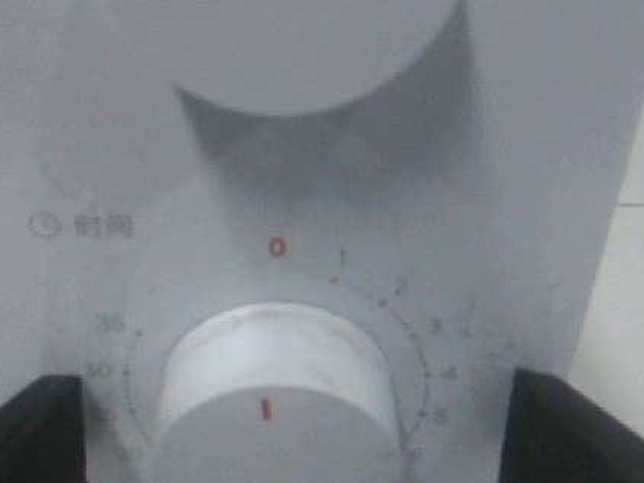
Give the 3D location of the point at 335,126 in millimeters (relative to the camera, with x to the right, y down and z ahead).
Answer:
(2, -16, 102)

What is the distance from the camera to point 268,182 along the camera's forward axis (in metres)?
0.106

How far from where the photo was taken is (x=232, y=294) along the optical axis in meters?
0.116

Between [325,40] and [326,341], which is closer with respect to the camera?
[325,40]

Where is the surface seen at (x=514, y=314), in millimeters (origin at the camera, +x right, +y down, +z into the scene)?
(30, 11, 120)

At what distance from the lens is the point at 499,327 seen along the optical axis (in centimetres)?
12.2

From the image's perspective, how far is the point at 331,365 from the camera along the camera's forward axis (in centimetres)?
11.0

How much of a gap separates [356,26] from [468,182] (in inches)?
1.42

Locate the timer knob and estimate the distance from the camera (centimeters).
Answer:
(273, 429), 10.9 centimeters

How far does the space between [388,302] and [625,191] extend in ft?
1.170

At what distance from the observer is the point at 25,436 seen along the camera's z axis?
0.308 feet

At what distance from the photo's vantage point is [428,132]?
103 millimetres

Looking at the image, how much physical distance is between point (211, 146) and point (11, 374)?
0.054 m

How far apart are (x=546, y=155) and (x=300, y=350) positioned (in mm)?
44

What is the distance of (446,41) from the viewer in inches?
3.78

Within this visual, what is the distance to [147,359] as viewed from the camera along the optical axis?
4.80 inches

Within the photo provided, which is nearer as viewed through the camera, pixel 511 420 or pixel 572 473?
pixel 572 473
